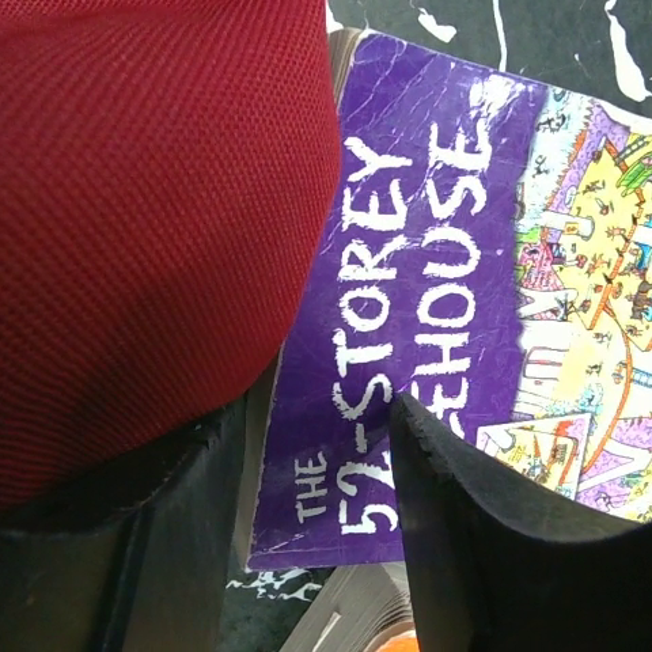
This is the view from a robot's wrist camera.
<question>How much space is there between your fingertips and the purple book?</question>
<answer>3.3 in in a straight line.</answer>
